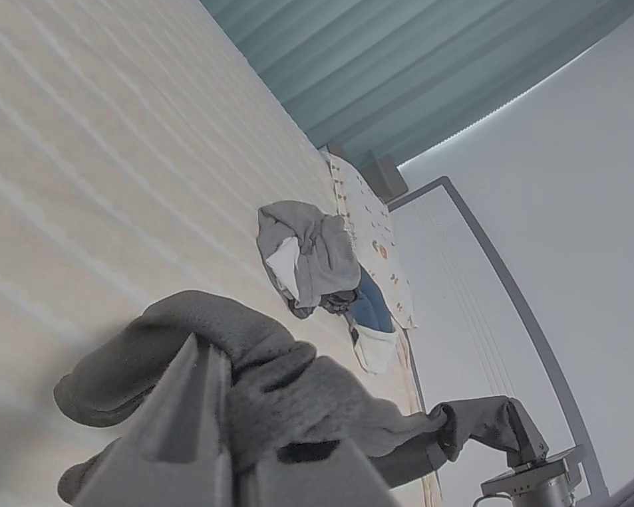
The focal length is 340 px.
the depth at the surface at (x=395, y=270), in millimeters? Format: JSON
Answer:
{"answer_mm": 1251}
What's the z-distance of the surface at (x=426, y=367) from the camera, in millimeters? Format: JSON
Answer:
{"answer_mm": 1217}
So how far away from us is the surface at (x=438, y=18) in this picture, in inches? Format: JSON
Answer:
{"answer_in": 55.7}
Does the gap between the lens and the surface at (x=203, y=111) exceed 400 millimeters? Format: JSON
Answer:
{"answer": true}
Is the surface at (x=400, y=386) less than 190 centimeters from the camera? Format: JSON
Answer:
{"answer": true}
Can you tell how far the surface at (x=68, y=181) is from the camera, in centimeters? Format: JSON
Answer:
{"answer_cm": 29.8}
